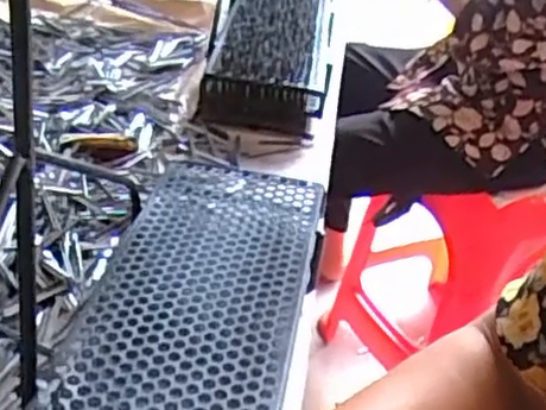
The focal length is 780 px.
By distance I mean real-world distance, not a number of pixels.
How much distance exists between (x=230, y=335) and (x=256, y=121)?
0.448 meters

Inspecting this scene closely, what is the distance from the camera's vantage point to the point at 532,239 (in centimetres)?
123.5

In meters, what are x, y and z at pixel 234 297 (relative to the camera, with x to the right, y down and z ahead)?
(-0.027, 0.065, 0.554)

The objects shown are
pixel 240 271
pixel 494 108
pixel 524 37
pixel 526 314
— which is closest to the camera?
pixel 526 314

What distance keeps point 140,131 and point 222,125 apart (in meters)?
0.104

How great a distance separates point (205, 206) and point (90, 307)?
0.547ft

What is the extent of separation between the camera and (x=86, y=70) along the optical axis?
3.278 ft

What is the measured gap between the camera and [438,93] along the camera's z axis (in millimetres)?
1204

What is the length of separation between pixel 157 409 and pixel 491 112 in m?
0.845

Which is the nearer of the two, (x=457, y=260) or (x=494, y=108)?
(x=494, y=108)

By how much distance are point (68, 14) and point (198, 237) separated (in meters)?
0.723

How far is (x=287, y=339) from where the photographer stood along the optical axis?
20.70 inches

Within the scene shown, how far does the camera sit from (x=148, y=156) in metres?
0.848

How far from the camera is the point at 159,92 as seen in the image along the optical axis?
991mm

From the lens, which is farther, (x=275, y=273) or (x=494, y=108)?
(x=494, y=108)

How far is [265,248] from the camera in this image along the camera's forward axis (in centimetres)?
61.3

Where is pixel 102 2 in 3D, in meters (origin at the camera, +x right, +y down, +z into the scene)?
(-0.282, -0.334, 1.264)

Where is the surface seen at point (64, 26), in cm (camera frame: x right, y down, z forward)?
(-31.4, -26.9, 115.5)

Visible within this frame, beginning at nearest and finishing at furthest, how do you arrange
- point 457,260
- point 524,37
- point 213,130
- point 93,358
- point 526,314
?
point 526,314
point 93,358
point 213,130
point 524,37
point 457,260

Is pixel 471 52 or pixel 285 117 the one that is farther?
pixel 471 52

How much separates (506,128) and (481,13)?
179mm

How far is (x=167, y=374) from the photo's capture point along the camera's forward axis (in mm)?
480

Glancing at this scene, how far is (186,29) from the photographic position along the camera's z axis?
120.3 centimetres
